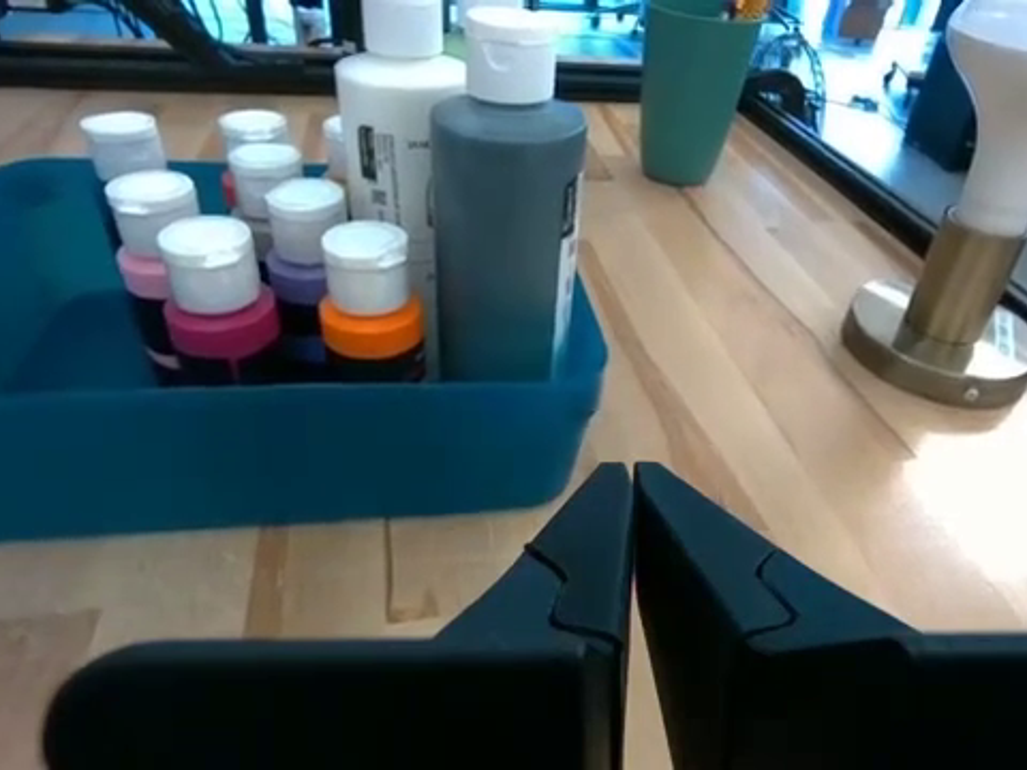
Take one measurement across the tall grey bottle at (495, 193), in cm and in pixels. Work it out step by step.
Actual span ~ 4.6 cm
Opposite edges: (435, 193), (578, 193)
Span in the image = 578 - 435 = 143 px
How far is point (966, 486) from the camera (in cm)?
30.2
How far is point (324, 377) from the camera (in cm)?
24.3
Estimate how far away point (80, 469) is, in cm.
21.6
